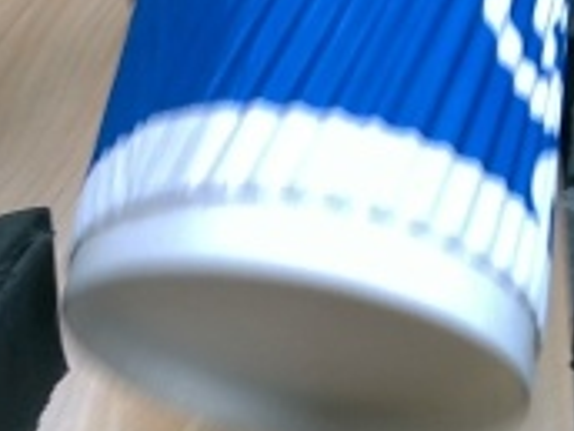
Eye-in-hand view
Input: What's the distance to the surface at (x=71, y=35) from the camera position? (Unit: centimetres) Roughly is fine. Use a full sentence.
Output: Relative to the camera, the surface at (x=71, y=35) sits at a depth of 31 centimetres.
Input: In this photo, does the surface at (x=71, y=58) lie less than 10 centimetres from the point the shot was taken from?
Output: Nope.
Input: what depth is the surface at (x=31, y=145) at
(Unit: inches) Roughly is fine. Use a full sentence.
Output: The surface at (x=31, y=145) sits 10 inches from the camera.
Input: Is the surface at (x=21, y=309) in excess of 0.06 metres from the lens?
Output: Yep.
